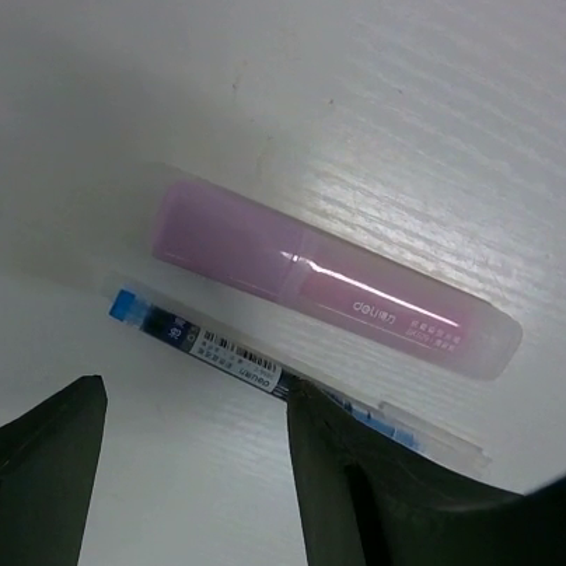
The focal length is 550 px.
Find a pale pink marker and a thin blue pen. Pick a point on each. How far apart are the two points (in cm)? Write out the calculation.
Pale pink marker: pixel (329, 280), depth ≈ 15.7 cm
Thin blue pen: pixel (208, 342), depth ≈ 17.7 cm
Difference across the image ≈ 4.0 cm
Depth difference = 17.7 − 15.7 = 2.0 cm
Distance = √(difference across the image² + depth difference²) = √(4.0² + 2.0²) = 4.5 cm
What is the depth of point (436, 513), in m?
0.051
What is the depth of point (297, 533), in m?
0.207
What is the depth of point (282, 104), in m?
0.155
